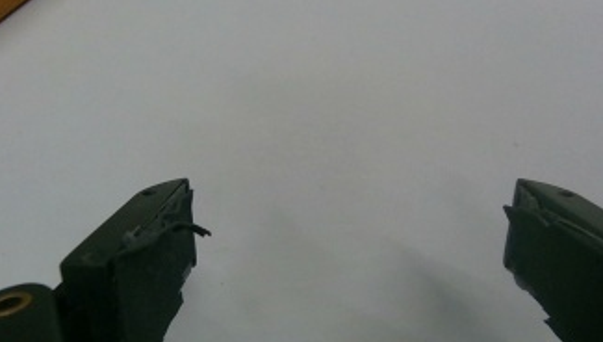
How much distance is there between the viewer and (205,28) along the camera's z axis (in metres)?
0.176

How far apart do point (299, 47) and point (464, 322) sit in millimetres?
122

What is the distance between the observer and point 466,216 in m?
0.133

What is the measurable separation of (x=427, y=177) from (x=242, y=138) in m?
0.067

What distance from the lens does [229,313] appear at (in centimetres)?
11.5

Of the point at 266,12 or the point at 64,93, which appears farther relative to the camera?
the point at 266,12

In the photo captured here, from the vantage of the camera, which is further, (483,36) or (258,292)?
(483,36)

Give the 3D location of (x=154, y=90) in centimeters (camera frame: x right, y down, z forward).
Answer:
(-5.6, -3.1, 15.8)

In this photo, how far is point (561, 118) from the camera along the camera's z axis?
156 mm

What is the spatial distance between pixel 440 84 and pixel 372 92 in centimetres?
2.9

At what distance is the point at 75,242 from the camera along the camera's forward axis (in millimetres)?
125

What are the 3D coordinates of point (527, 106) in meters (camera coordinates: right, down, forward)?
(0.091, -0.026, 0.158)

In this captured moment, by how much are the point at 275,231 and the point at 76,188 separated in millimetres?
67

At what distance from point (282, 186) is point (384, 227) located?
3.6 centimetres

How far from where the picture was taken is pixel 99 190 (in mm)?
135

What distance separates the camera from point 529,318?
11.6 cm

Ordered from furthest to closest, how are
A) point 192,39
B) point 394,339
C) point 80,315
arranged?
point 192,39 → point 394,339 → point 80,315

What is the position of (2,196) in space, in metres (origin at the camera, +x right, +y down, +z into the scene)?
(-0.096, 0.008, 0.132)

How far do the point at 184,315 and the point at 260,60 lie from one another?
10.3 centimetres

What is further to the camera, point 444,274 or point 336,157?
point 336,157

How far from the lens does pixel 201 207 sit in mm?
132

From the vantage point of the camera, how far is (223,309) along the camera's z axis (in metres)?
0.116

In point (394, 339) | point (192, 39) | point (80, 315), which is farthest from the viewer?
point (192, 39)
